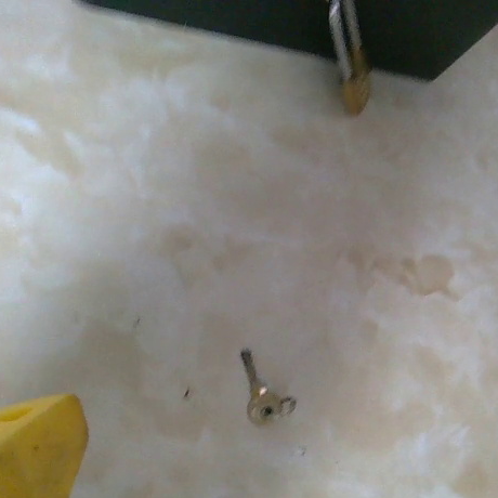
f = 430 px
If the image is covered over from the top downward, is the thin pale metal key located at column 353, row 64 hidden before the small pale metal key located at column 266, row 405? Yes
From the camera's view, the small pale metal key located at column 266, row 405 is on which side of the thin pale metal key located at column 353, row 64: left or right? Left
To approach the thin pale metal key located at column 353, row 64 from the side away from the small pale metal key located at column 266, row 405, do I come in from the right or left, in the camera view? Right
